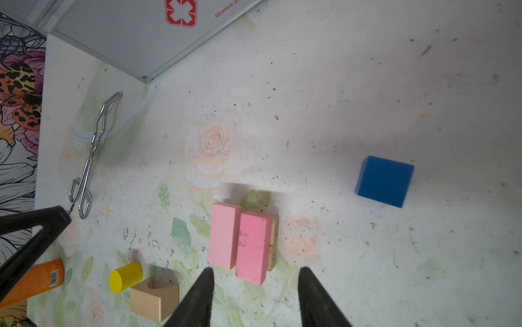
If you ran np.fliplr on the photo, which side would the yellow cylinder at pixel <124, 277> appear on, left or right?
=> right
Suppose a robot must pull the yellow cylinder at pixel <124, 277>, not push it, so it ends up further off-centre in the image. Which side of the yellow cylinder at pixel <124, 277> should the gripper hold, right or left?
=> left
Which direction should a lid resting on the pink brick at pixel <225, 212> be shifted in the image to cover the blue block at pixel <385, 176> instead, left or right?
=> right
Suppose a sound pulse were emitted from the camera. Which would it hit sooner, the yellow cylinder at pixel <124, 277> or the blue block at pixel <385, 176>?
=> the blue block
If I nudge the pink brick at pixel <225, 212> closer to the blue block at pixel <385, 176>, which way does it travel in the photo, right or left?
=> right
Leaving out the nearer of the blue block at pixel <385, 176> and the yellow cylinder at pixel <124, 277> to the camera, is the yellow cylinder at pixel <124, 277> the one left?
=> yes
